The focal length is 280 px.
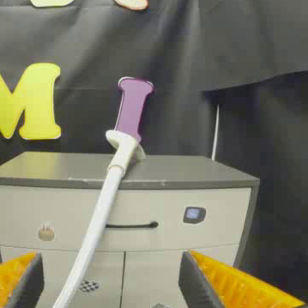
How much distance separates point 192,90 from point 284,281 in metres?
0.828

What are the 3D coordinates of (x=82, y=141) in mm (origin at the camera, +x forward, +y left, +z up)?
(995, 261, 54)

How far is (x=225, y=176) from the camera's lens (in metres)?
0.551

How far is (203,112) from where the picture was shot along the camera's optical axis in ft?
3.415

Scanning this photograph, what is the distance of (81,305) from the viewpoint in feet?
1.681

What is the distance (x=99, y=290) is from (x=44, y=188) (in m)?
0.284

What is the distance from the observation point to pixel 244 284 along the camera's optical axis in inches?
4.38

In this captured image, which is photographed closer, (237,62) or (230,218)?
(230,218)

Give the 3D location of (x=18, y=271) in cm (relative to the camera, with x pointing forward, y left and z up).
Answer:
(11.4, 6.5, -6.8)

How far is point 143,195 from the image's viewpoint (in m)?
0.495

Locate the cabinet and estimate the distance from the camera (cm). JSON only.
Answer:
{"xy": [122, 265], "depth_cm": 51.3}

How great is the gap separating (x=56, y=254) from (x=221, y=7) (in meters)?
0.982

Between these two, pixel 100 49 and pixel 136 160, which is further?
pixel 100 49

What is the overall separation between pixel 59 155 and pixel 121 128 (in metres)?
0.369

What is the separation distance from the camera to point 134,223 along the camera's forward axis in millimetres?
501

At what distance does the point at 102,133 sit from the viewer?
3.327ft

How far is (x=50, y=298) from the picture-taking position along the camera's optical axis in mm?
493

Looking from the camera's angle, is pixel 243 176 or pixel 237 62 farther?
pixel 237 62
